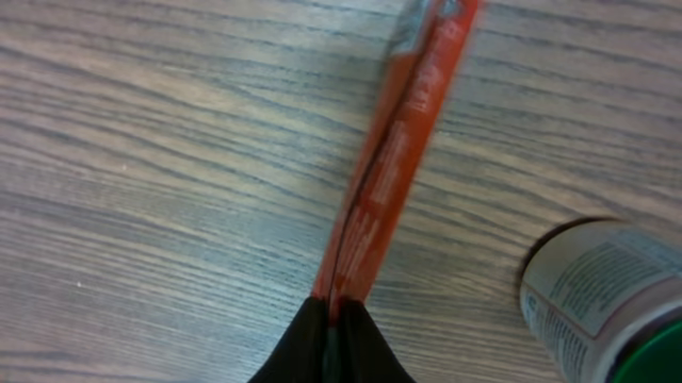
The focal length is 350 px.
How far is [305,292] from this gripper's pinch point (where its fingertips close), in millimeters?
79

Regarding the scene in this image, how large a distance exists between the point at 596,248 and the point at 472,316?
64 millimetres

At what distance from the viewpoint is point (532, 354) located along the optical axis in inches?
6.92

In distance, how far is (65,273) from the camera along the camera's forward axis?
175 mm

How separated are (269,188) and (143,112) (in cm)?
6.3

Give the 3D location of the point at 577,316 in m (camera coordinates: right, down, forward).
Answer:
(0.086, 0.046, 0.123)

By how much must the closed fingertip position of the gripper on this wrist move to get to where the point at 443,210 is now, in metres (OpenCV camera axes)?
(0.048, -0.026, 0.061)

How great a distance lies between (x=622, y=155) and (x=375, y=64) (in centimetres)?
11.1

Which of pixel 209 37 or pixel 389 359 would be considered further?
pixel 209 37

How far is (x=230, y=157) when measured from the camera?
0.153 metres

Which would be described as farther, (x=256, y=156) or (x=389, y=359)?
(x=256, y=156)

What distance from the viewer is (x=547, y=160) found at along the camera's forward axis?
14.7 centimetres

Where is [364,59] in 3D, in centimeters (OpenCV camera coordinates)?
(1.1, -5.3, 13.8)

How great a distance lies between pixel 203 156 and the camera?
0.504 ft

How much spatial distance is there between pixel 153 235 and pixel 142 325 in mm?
55

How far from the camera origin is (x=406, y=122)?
14.0 centimetres

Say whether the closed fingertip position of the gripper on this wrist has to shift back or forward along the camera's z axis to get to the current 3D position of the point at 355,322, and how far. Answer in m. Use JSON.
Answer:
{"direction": "back", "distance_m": 0.019}

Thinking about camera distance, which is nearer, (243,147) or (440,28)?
(440,28)

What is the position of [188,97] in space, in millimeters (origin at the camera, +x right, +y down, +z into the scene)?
(-64, -39, 146)

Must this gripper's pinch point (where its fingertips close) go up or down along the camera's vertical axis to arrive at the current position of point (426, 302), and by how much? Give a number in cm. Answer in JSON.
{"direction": "down", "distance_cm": 2.1}

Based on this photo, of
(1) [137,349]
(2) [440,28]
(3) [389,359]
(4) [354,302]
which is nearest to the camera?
(3) [389,359]

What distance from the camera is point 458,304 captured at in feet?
0.556

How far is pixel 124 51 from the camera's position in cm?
14.2

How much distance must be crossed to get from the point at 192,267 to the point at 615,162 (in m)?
0.198

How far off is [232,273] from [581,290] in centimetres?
14.8

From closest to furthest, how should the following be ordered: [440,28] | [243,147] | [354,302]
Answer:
[354,302]
[440,28]
[243,147]

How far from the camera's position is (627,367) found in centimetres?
10.6
